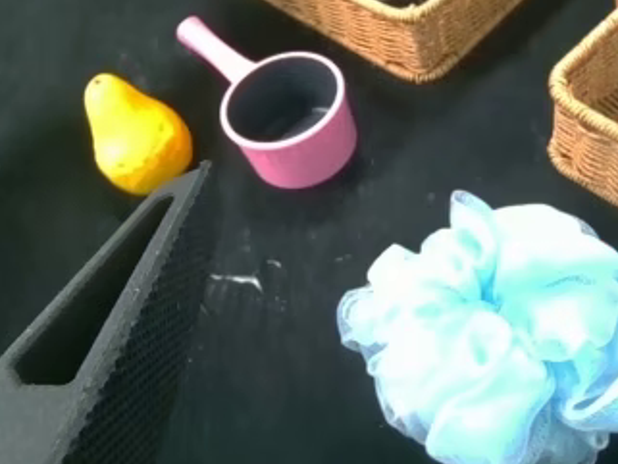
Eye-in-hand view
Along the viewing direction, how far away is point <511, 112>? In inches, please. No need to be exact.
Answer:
17 inches
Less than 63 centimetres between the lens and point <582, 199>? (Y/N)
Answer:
Y
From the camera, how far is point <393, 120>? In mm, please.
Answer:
466 millimetres
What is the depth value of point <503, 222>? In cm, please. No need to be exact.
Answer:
29 centimetres
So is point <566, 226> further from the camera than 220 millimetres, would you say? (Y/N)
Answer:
Y
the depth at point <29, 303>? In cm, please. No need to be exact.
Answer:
48 centimetres
